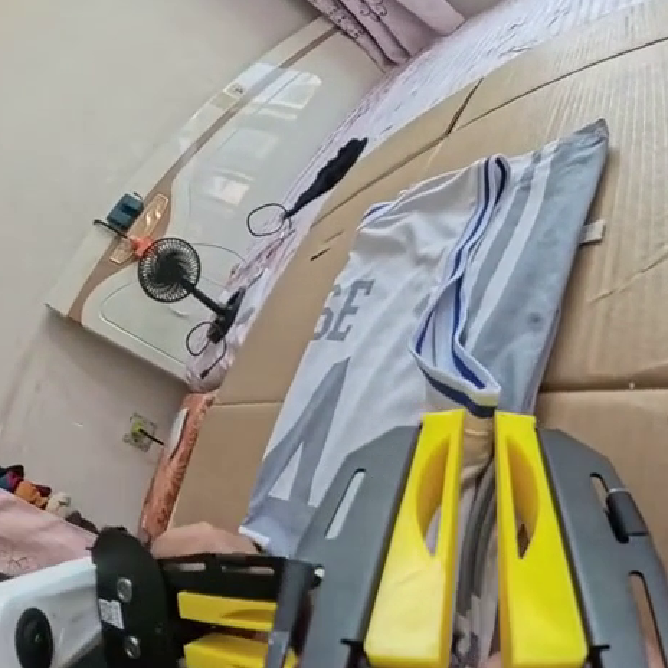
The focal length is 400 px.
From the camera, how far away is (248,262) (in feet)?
6.372

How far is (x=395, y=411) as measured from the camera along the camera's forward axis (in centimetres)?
38.0

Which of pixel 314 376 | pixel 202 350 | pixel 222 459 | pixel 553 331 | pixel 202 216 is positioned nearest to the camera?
pixel 553 331

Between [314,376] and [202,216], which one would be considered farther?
[202,216]

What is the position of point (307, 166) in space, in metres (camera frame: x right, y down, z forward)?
(-0.197, -0.961, 2.340)

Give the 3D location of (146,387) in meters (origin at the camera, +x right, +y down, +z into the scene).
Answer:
(-0.939, 0.220, 1.962)

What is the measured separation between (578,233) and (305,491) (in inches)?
15.57

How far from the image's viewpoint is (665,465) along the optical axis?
0.156m

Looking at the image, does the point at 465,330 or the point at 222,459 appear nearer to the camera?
the point at 465,330

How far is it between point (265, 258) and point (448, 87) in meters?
0.958

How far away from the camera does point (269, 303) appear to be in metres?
1.210

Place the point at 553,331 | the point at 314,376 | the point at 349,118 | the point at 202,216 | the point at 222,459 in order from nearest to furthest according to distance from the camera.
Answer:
the point at 553,331 < the point at 314,376 < the point at 222,459 < the point at 202,216 < the point at 349,118

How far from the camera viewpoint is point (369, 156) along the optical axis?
4.434ft

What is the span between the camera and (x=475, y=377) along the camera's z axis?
10.22 inches

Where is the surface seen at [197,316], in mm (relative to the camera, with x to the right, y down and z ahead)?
(-643, -99, 1938)

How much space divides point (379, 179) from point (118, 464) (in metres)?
1.743

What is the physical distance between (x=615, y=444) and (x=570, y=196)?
26.0 cm

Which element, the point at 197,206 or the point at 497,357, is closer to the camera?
the point at 497,357

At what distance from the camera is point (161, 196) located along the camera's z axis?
79.17 inches

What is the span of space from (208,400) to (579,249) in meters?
1.360

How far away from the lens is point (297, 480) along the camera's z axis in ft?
1.595

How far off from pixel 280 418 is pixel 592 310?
46.9 cm

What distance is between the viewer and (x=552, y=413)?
24.0cm
